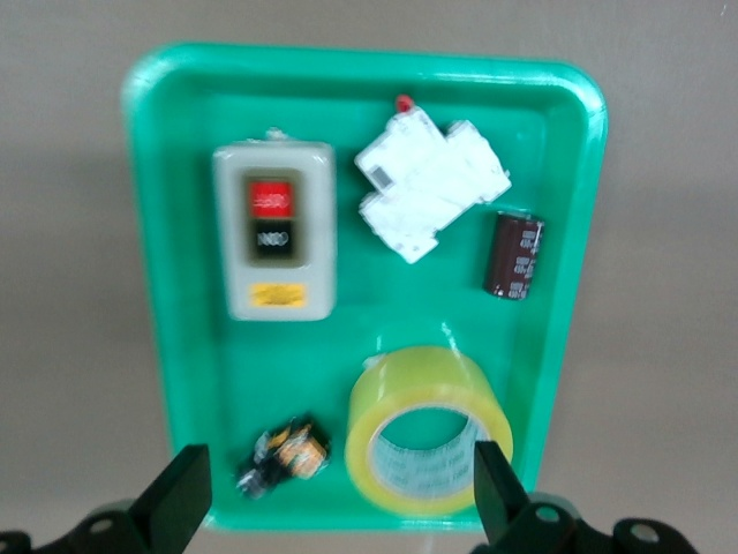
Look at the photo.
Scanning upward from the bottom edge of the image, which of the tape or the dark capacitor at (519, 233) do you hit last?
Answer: the dark capacitor
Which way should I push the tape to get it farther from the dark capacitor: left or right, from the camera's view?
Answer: left
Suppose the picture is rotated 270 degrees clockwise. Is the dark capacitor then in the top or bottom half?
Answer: top
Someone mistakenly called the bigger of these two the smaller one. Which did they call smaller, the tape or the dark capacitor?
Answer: the tape
